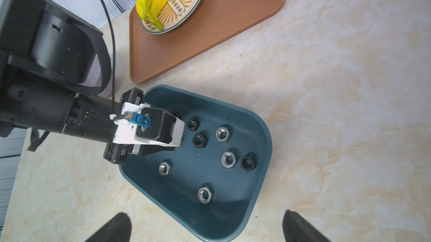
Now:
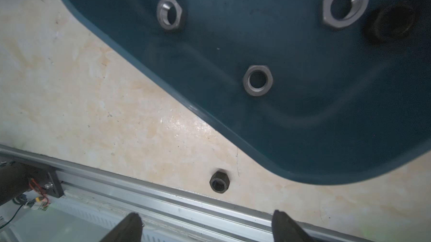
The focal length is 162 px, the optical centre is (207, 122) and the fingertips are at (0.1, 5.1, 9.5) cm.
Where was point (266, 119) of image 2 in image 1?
[212, 218]
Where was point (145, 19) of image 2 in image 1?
[153, 172]
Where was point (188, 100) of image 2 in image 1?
[171, 212]
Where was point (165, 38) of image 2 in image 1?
[161, 179]
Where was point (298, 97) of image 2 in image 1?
[227, 202]
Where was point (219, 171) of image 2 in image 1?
out of view
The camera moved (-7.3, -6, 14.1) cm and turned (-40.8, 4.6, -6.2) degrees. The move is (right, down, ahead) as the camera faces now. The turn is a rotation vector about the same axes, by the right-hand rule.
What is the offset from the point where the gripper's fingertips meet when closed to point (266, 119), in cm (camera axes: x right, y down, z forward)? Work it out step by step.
Match in image 1: (212, 218)
Lens distortion: small
With the camera's turn undone = (212, 218) rotated by (40.8, -4.6, 6.2) degrees = (196, 92)
Shift in x = 196 - 266 = -70 px
Pixels from centre = 196 - 207 = -11 px
Depth = (focal length × move right - pixels from centre × move ahead) / shift = (162 × (-7.3) - (-11) × 14.1) / (-70) = (-1182.6 - (-155.1)) / (-70) = -1027.5 / (-70) = 14.7 cm
Right of the camera = (x - centre x) × depth / focal length = (266 - 207) × 14.7 / 162 = 5.4 cm
Down from the camera = (y - centre y) × depth / focal length = (119 - 122) × 14.7 / 162 = -0.3 cm
From the fingertips = (right, down, depth) - fingertips = (5.4, -0.3, 14.7) - (0.1, 5.1, 9.5) = (5.3, -5.4, 5.2) cm
Would closing now pinch that exact spot? no
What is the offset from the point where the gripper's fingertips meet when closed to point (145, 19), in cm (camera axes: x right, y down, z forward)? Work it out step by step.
Match in image 1: (153, 172)
Lens distortion: small, but non-square pixels can throw off triangulation
Estimated depth ≈ 15.4 cm
Right of the camera ≈ -6.0 cm
Down from the camera ≈ -9.2 cm
From the fingertips = (right, down, depth) - fingertips = (-6.0, -9.2, 15.4) - (0.1, 5.1, 9.5) = (-6.1, -14.3, 5.9) cm
Would closing now pinch that exact spot? no
